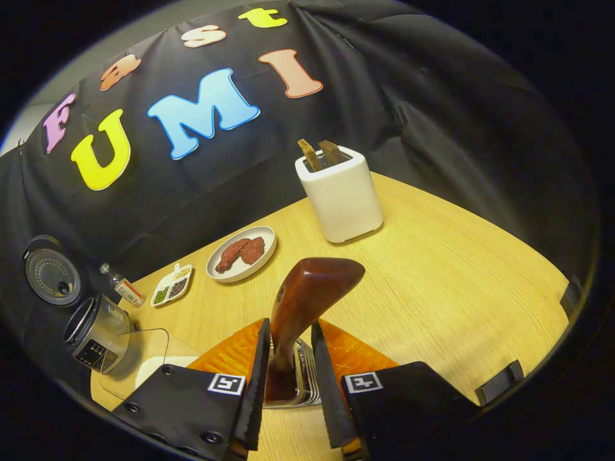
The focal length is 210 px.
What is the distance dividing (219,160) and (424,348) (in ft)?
2.61

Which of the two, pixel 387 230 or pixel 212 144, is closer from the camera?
pixel 387 230

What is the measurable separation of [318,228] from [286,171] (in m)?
0.38

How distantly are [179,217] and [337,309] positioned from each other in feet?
2.29

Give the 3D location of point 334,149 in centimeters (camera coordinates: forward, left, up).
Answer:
(32.7, -4.9, 15.7)

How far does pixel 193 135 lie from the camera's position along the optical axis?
1.908 feet

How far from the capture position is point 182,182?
2.083ft

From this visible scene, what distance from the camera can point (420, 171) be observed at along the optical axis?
27.53 inches

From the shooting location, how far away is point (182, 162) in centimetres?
60.7

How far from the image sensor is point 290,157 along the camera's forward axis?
73.2 cm

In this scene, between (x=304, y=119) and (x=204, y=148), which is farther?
(x=304, y=119)

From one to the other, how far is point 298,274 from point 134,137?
33.96 inches

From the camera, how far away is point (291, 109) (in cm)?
65.2

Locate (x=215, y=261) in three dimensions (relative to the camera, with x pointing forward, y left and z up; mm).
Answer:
(509, 245, -95)

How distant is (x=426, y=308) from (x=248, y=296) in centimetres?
30.9

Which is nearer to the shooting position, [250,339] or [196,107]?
[250,339]

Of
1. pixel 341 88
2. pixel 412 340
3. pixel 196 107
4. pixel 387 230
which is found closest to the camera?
pixel 412 340

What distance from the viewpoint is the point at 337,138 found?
0.76 m

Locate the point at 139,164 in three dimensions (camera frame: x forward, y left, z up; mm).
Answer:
(538, 618, 291)

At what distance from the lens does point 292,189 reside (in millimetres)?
789

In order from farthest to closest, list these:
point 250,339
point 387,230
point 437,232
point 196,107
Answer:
point 196,107
point 387,230
point 437,232
point 250,339

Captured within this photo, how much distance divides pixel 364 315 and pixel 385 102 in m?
0.88

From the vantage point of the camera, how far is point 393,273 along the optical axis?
0.29 metres
